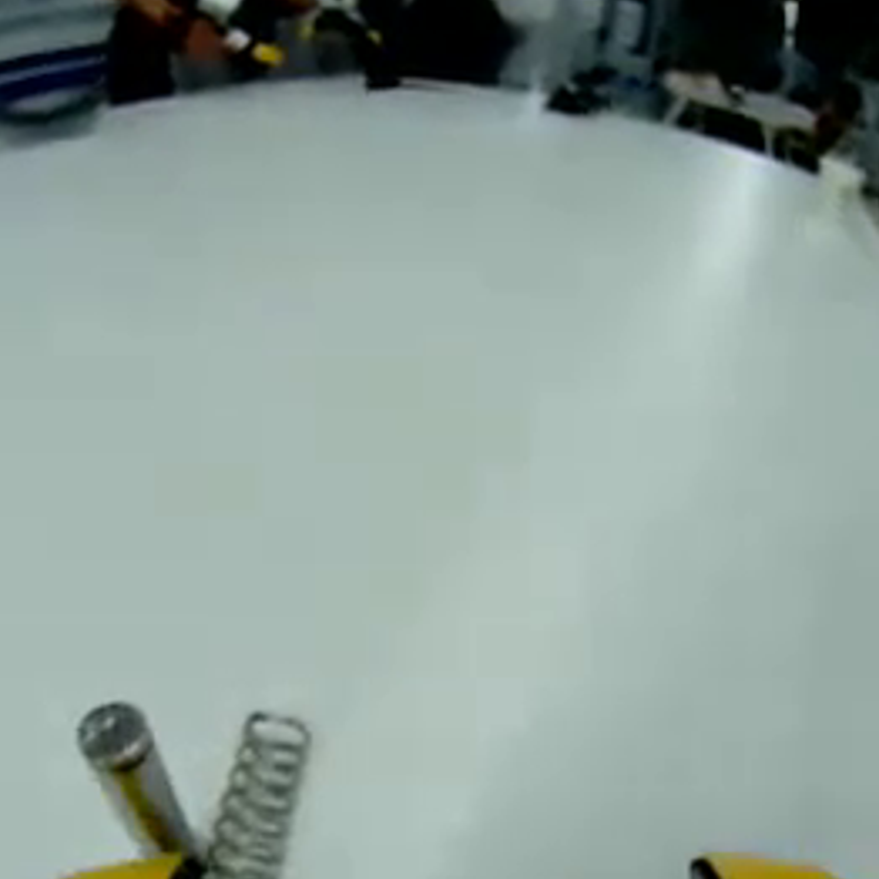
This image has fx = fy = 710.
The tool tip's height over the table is 27 mm.
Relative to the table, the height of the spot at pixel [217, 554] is 0 mm.
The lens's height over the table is 146 mm.
